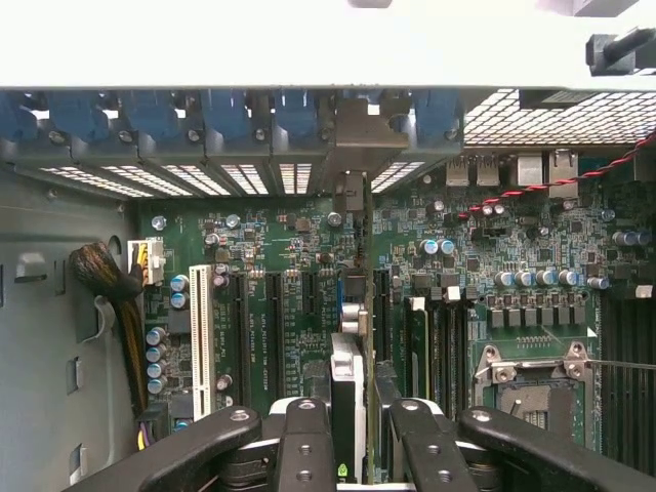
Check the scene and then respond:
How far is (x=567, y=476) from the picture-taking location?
0.241 feet

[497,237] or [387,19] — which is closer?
[387,19]

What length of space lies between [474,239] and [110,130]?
19.8 centimetres

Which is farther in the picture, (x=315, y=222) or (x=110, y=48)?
(x=315, y=222)

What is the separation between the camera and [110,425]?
0.201m

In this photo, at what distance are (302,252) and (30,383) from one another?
0.139 m

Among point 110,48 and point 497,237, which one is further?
point 497,237

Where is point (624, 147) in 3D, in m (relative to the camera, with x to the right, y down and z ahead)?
(0.160, -0.056, 0.214)

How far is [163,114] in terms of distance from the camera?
11.2cm

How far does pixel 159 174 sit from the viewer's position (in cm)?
15.2

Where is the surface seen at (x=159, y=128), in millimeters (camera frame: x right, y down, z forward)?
(-48, -35, 116)

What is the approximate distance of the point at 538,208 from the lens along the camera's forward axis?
24.5 cm

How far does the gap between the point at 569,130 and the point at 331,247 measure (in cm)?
13.2

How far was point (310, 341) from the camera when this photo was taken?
23.6cm

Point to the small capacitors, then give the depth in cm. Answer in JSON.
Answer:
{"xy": [155, 354], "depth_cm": 22.4}

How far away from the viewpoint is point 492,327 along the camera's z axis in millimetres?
240

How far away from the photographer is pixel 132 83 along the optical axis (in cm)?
8.3

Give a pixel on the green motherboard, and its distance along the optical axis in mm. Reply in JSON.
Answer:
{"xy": [278, 256], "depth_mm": 235}

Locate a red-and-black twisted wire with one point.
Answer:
(554, 183)

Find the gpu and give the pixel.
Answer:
[346, 388]
